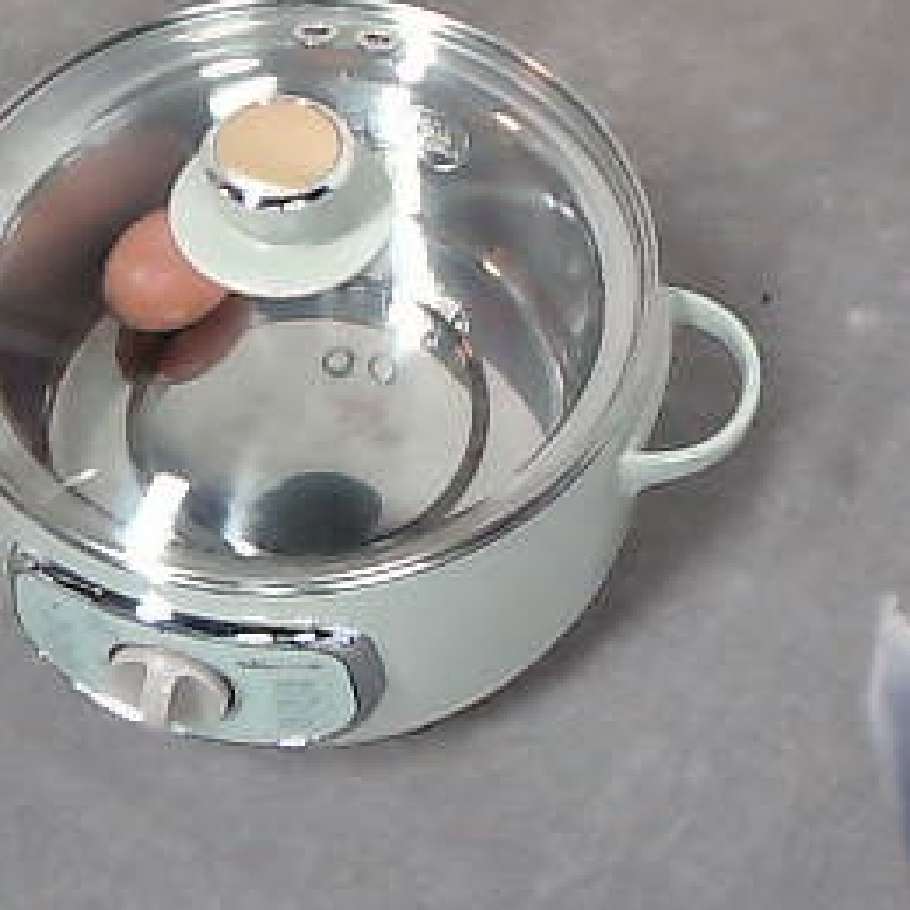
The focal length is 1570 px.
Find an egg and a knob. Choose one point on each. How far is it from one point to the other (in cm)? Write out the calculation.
Egg: pixel (159, 295), depth ≈ 57.1 cm
Knob: pixel (159, 687), depth ≈ 47.1 cm
Gap across the image ≈ 12.2 cm
Depth gap = 57.1 - 47.1 = 10.0 cm
Straight-line distance = √(gap across the image² + depth gap²) = √(12.2² + 10.0²) = 15.8 cm
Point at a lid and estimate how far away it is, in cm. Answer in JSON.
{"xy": [197, 390], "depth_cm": 60.9}
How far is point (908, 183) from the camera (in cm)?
70.7
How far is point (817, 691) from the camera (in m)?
0.57
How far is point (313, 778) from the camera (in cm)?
55.2
